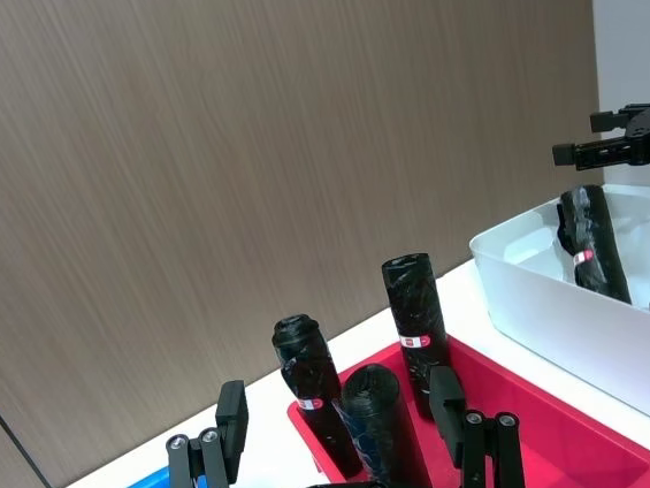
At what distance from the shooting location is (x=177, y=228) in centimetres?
51.9

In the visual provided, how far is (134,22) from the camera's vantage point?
0.460m

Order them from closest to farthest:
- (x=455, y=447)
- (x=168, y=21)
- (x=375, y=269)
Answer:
1. (x=455, y=447)
2. (x=168, y=21)
3. (x=375, y=269)

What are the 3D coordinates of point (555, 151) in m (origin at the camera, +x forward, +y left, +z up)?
(0.407, -0.207, 0.083)

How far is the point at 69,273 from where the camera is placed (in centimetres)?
47.5

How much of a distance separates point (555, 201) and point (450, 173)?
16.6cm

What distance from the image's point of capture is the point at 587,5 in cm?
73.8

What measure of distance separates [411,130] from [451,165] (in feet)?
0.302

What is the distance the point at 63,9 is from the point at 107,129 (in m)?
0.117

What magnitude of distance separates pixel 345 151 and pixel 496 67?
289 mm

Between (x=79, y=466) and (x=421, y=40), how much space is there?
68.5cm

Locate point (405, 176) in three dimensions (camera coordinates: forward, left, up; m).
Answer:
(0.653, -0.115, 0.097)

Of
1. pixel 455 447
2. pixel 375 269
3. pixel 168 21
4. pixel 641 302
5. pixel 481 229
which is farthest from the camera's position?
pixel 481 229

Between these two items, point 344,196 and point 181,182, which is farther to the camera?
point 344,196

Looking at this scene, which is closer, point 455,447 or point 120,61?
point 455,447

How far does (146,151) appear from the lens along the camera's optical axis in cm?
48.8

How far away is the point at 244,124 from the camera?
0.532 m

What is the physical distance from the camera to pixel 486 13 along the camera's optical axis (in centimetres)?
65.9

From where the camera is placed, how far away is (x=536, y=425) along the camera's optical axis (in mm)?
365

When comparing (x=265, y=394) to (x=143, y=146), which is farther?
(x=265, y=394)

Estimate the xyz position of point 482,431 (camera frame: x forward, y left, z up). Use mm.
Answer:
(151, -52, -62)

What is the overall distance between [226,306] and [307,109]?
10.45 inches

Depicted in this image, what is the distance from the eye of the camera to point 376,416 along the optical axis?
262 millimetres
